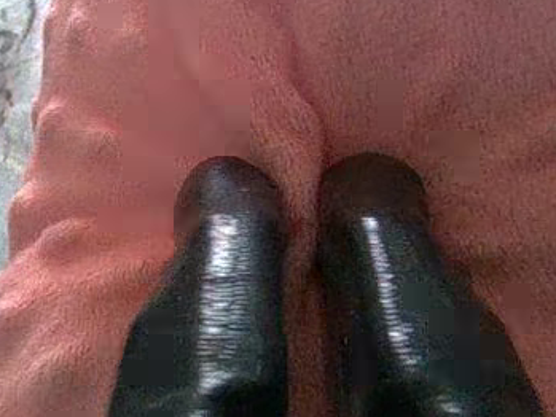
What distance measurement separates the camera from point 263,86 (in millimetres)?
99

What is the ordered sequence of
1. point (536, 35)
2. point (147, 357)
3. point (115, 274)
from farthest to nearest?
point (115, 274)
point (536, 35)
point (147, 357)

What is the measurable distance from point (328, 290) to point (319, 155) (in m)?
0.03

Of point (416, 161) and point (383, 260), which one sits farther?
point (416, 161)

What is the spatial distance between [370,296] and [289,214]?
0.084ft

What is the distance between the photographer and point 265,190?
0.293 feet

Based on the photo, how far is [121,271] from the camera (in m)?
0.11

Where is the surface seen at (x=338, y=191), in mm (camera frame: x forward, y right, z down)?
(90, 8, -2)

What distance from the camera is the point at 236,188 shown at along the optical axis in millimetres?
87

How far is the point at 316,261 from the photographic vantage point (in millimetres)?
90

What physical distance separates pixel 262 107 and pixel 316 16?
0.054 feet

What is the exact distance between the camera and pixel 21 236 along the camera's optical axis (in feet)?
0.44

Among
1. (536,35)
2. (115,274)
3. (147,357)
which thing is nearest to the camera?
(147,357)

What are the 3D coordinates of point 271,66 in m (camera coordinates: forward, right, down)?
(0.100, -0.001, -0.022)

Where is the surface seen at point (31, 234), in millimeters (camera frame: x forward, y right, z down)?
(132, -51, 5)

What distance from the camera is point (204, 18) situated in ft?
0.35

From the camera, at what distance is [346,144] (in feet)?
0.33

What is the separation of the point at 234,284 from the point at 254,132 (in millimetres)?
36

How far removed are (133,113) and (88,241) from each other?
0.03 metres

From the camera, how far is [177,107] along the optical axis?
0.364 ft

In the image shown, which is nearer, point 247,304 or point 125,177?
point 247,304

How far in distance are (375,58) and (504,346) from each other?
4.8 cm
